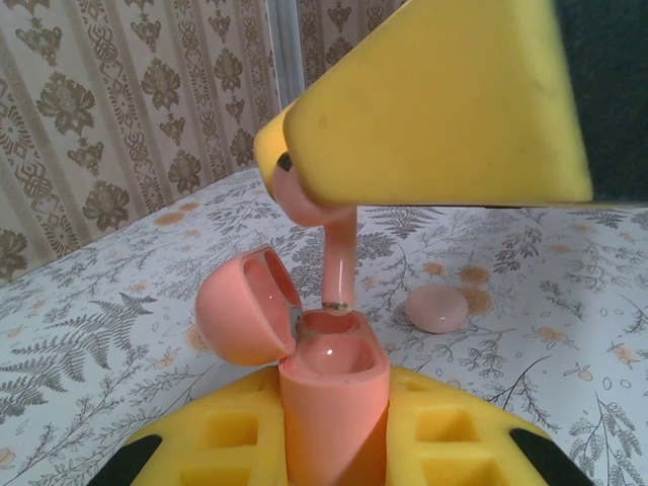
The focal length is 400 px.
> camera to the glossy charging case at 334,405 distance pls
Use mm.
65 mm
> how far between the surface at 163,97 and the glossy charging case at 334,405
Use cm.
63.3 cm
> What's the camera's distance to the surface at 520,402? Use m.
0.252 m
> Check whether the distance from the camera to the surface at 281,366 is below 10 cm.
yes
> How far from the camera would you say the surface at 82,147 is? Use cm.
50.7 cm
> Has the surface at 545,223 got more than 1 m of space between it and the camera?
no
